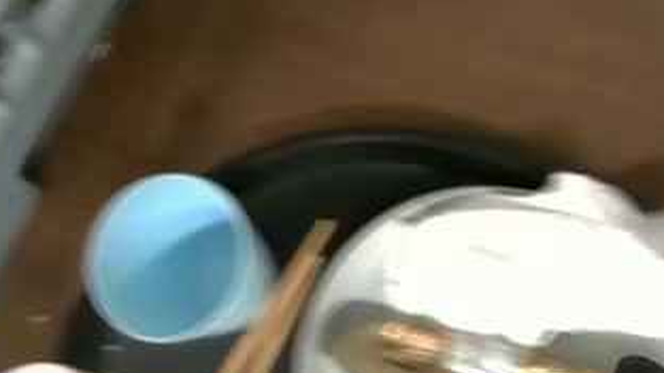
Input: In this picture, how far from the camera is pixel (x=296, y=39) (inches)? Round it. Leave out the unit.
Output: 17
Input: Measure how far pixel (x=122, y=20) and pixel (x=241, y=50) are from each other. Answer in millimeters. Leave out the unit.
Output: 93
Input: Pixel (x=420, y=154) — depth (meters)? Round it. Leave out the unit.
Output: 0.38
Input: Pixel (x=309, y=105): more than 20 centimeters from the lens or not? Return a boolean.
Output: True
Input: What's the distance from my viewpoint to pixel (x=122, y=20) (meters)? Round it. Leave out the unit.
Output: 0.46
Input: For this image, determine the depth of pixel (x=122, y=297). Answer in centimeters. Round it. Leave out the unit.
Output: 33
